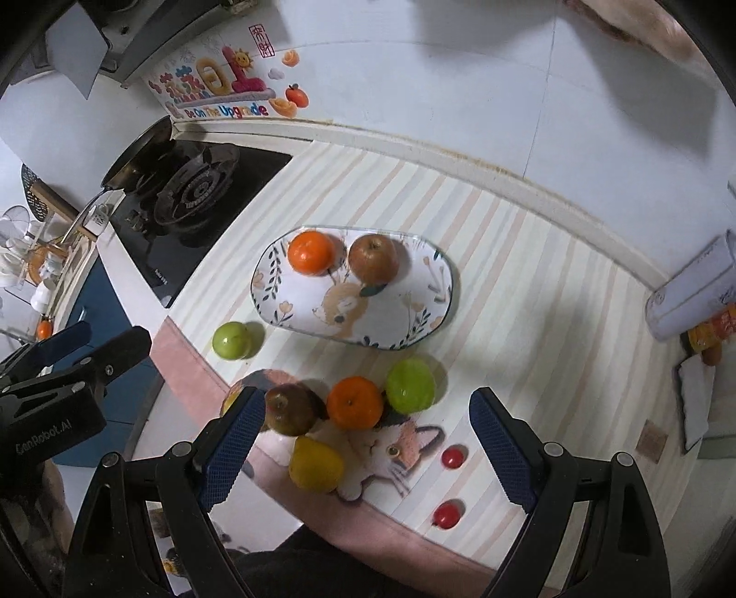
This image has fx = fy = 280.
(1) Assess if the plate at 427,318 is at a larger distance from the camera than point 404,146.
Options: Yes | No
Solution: No
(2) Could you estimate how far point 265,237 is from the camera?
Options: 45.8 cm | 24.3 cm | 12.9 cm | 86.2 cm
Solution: 45.8 cm
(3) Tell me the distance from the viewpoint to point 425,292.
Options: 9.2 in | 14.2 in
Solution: 14.2 in
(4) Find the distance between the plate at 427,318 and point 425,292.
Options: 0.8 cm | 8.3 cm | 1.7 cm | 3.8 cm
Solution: 3.8 cm
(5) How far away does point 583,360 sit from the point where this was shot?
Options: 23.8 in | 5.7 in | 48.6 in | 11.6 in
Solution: 11.6 in
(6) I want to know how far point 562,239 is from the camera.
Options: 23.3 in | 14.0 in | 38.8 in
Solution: 14.0 in
